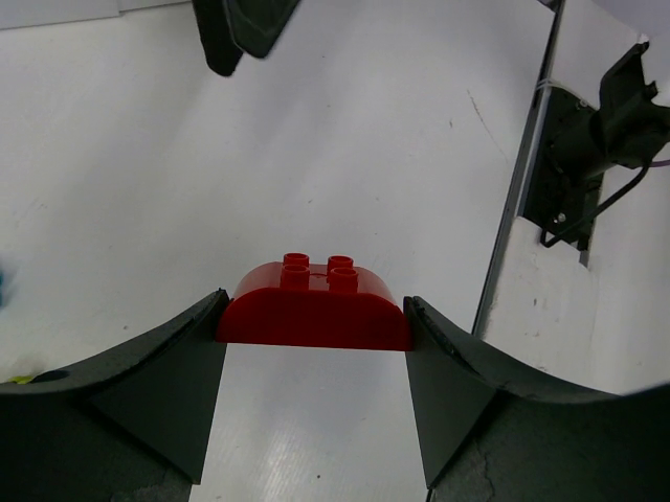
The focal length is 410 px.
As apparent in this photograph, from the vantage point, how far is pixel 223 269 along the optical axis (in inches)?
13.31

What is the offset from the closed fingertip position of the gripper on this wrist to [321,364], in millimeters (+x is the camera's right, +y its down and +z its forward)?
(-4, 75, 194)

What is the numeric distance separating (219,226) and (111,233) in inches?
3.24

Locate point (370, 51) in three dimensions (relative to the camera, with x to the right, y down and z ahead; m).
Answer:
(0.040, -0.220, 0.443)

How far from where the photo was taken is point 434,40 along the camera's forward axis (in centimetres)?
47.8

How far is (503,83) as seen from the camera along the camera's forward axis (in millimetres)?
496

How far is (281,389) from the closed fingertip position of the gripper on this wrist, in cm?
20.4

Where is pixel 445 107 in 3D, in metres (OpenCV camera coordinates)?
(0.125, -0.164, 0.457)

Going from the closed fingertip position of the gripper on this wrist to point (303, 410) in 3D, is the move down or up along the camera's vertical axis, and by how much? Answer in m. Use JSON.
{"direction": "down", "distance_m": 0.109}

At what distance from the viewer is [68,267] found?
30.3cm

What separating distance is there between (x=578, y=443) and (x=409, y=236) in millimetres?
357

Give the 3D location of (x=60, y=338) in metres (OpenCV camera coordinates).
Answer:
(-0.196, 0.061, 0.290)

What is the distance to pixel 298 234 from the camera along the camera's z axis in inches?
14.40

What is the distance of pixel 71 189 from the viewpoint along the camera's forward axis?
0.317 meters

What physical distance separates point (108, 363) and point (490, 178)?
442mm

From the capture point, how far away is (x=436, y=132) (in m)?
0.444

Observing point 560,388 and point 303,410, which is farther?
point 303,410

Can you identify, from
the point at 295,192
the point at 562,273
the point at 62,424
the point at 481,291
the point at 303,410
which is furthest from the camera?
the point at 562,273

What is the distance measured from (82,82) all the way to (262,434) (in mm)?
325

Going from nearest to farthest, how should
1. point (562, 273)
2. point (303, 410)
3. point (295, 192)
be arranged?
point (303, 410)
point (295, 192)
point (562, 273)

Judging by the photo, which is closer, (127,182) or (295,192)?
(127,182)

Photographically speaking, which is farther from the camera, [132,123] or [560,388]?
[132,123]

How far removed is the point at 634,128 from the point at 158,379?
1.438ft

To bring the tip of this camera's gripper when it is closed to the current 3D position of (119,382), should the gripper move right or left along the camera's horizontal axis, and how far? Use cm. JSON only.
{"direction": "left", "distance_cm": 3.2}

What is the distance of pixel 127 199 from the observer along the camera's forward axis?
12.90 inches

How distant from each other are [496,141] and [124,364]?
0.474m

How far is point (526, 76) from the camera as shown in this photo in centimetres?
51.2
